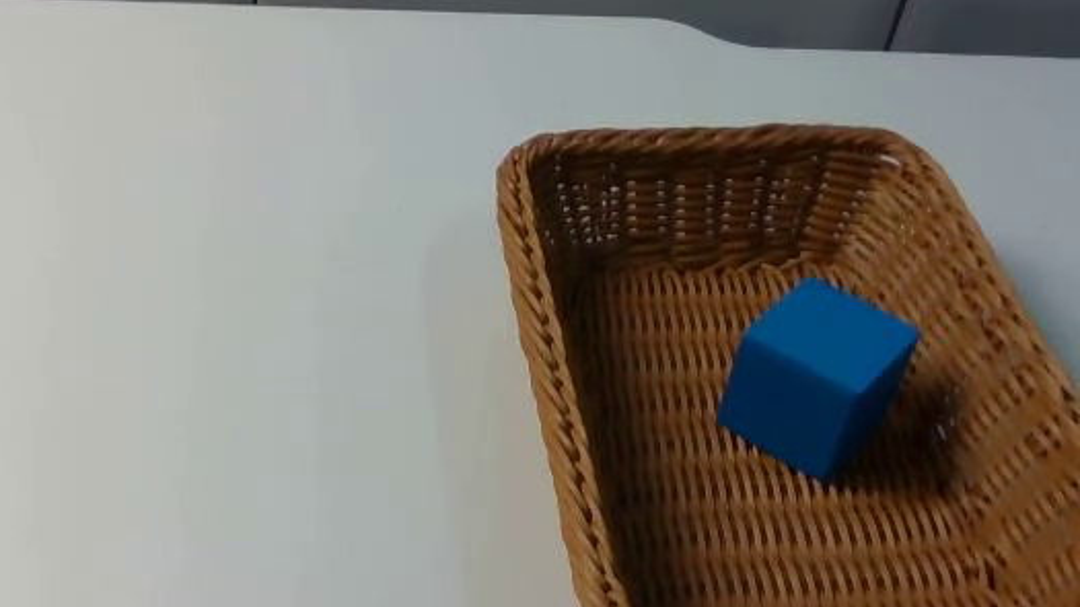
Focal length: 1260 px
The breadth of the blue cube is about 0.07 m.
The real-world distance between the blue cube at (815, 375) and the basket at (554, 414) is approximately 0.10 m.
The range from the camera to the blue cube is 0.48 m.
